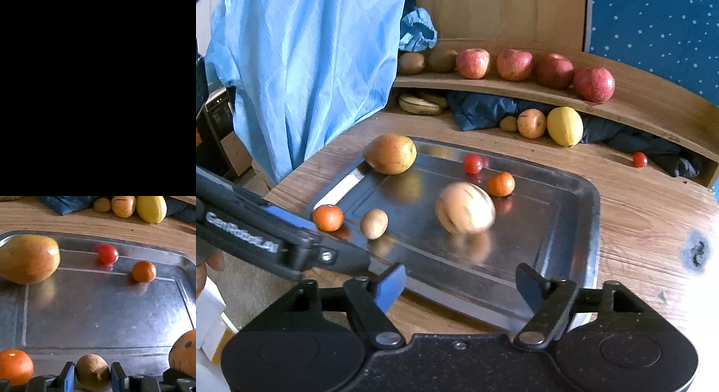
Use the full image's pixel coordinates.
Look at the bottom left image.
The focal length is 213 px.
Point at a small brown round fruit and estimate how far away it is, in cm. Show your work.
Location: (92, 372)
Edges: (90, 354), (93, 391)
Apparent size = sqrt((93 - 90)^2 + (391 - 354)^2) = 37 px
Physical size ≈ 2.7 cm
Depth = focal length * physical size / apparent size = 213 * 2.7 / 37 = 15.5 cm
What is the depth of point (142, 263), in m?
0.253
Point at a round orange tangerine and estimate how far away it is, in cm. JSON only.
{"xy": [13, 365], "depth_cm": 15.0}
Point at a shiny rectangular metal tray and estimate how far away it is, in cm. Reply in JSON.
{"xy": [107, 306], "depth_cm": 23.4}
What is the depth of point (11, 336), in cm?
18.8
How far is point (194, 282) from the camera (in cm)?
29.3
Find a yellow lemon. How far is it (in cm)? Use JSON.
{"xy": [151, 206], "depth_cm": 32.0}
